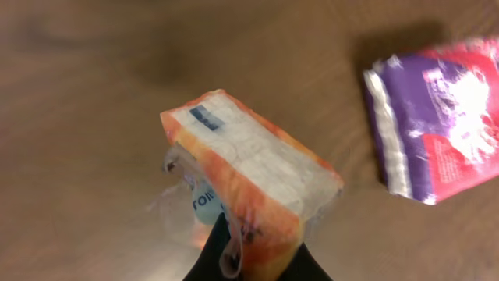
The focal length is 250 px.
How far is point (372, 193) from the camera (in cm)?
26.8
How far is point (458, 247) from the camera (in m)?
0.290
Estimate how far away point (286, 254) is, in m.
0.063
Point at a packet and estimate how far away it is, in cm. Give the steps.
Pixel: (433, 86)
Opposite edges: (428, 49), (457, 192)
Size in the image = sqrt((457 - 428)^2 + (192 - 49)^2) = 146 px
True size ≈ 13.2 cm
Distance from the camera = focal length * true size / size in the image = 250 * 13.2 / 146 = 22.6 cm
